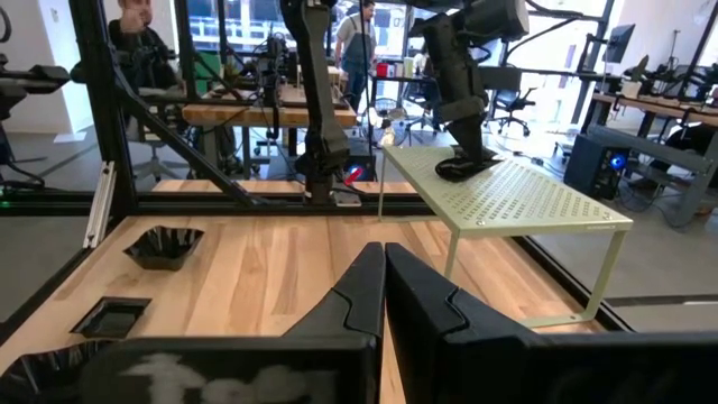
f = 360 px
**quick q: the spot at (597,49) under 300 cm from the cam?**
no

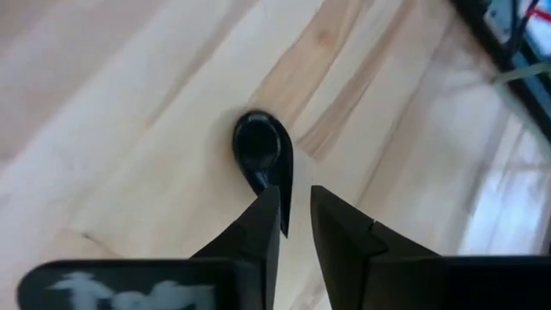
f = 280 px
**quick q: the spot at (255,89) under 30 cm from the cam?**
yes

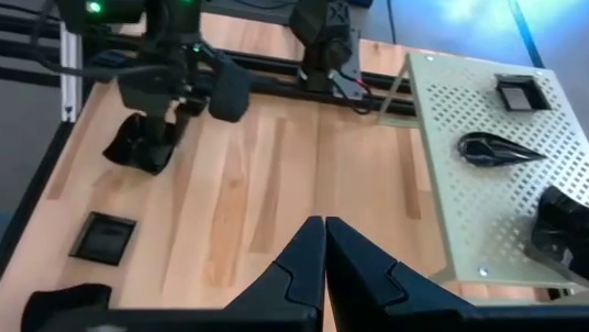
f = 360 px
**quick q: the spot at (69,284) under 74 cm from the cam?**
yes

